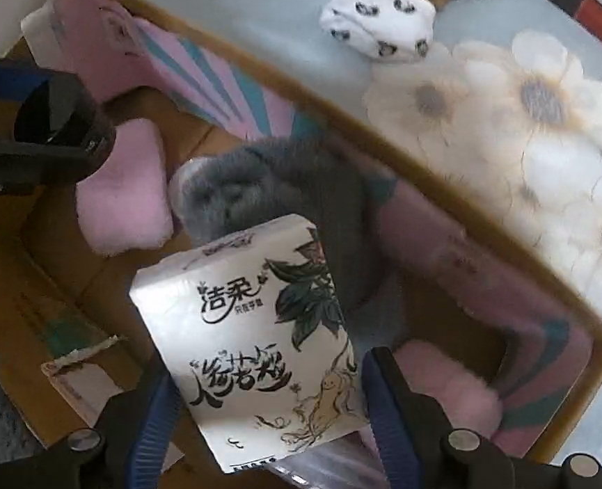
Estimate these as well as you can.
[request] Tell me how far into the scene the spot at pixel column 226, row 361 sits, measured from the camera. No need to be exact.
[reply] 107 mm
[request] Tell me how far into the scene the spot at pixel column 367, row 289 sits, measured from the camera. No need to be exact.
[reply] 169 mm
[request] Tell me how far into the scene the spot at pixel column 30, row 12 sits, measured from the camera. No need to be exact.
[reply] 316 mm
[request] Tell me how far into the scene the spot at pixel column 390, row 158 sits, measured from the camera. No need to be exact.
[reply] 137 mm
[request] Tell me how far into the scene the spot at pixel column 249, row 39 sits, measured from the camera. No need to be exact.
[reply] 265 mm
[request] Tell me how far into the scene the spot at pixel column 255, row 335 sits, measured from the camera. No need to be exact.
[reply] 108 mm
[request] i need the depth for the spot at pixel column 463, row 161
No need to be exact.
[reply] 226 mm
